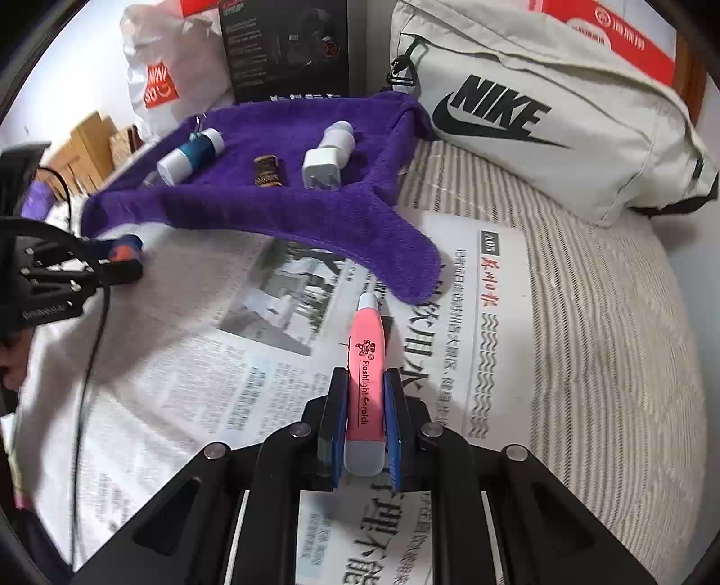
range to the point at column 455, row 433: 3 in
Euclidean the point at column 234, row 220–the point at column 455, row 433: 7 in
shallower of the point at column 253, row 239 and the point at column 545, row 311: The point at column 545, row 311
